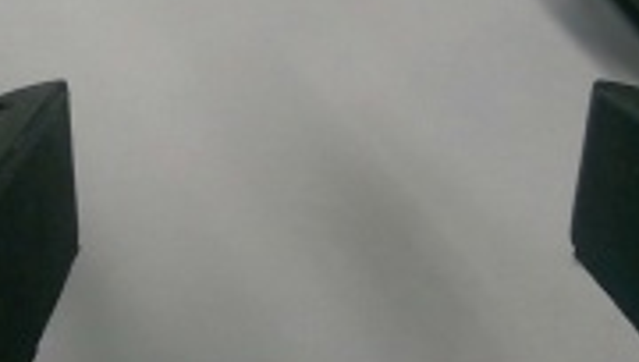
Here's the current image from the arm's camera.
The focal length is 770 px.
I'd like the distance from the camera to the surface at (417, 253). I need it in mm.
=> About 163 millimetres
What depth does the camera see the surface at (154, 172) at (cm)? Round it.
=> About 16 centimetres
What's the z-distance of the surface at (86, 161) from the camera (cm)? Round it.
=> About 16 centimetres
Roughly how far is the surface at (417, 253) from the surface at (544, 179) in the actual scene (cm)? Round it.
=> About 3 centimetres
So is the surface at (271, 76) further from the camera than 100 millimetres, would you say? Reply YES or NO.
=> YES
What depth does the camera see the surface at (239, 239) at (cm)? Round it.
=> About 16 centimetres
